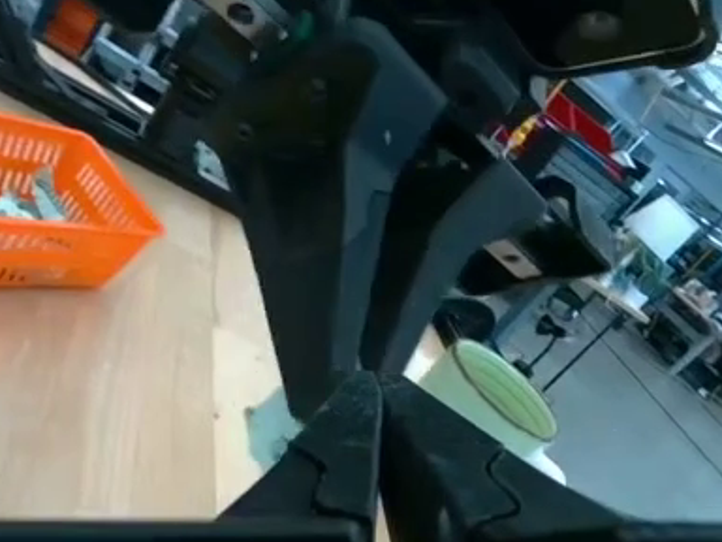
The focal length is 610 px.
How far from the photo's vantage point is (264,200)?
14.8 centimetres

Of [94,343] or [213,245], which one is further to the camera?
[213,245]

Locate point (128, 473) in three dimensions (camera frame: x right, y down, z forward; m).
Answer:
(-0.114, 0.099, 0.287)

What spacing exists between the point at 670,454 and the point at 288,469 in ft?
14.486

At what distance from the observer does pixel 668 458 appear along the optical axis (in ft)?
12.431

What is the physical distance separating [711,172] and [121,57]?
448.6 centimetres

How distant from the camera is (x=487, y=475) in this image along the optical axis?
6.8 centimetres

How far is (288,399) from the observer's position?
13.0cm

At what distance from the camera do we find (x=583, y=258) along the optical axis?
0.667ft

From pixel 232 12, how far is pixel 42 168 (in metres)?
0.317

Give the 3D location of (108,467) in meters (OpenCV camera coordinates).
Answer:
(-0.122, 0.095, 0.281)

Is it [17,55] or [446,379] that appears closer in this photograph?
[446,379]

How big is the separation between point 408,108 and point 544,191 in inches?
2.99

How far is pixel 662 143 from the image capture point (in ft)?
16.300

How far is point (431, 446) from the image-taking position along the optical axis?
7.6 centimetres

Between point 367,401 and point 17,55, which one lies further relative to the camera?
point 17,55

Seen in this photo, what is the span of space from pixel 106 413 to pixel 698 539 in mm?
318

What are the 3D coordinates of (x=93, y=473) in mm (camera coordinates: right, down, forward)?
(-126, 95, 274)

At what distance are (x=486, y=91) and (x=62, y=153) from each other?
33.8 centimetres

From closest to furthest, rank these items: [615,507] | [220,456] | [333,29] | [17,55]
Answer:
[333,29] → [220,456] → [17,55] → [615,507]

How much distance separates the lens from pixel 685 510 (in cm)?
326.6

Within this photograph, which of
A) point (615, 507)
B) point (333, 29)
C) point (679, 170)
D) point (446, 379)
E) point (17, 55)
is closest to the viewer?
point (333, 29)

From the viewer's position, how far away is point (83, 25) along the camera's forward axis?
2.127 metres
